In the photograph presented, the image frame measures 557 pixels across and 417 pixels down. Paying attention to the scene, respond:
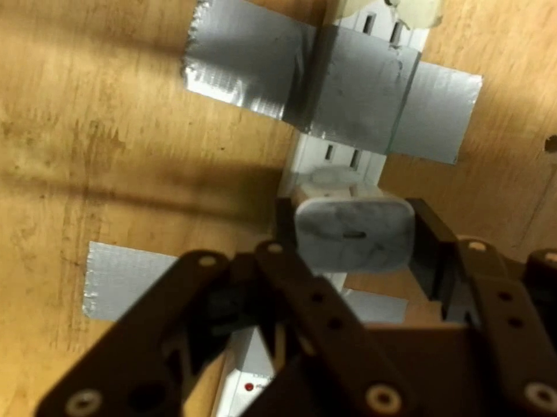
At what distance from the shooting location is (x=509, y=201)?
258 millimetres

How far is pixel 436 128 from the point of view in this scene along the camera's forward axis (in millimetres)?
239

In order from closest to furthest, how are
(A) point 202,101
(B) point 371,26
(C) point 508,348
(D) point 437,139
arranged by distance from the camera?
(C) point 508,348 < (B) point 371,26 < (A) point 202,101 < (D) point 437,139

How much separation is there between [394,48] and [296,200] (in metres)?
0.090

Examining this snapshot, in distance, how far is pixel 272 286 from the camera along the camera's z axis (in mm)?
106

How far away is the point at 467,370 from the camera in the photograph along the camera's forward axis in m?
0.082

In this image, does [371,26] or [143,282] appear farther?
[143,282]

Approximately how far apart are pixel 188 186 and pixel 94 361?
15.6 cm

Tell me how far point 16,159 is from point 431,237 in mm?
203

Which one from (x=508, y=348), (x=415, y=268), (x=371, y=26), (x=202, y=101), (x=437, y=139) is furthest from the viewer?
(x=437, y=139)

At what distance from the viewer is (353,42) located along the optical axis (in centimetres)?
19.2

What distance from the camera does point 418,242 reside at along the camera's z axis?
0.495 ft

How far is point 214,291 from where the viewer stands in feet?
0.358

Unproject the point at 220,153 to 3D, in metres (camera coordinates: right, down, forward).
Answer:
(-0.031, -0.030, 0.227)

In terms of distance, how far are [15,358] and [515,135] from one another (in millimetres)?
320

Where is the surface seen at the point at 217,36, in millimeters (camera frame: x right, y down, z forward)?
(-30, -85, 210)

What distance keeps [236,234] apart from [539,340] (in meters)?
0.177

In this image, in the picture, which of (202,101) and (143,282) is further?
(143,282)

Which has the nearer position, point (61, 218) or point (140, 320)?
point (140, 320)

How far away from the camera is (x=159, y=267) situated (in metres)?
0.243

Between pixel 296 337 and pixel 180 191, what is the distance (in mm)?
156

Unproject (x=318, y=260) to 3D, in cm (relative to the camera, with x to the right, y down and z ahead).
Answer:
(1.4, 1.8, 14.9)

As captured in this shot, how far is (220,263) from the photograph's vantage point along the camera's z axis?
11.6cm
